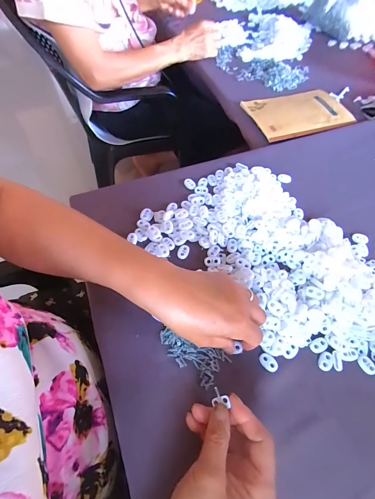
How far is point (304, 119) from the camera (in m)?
0.58
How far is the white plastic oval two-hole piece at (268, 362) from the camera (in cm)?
31.4
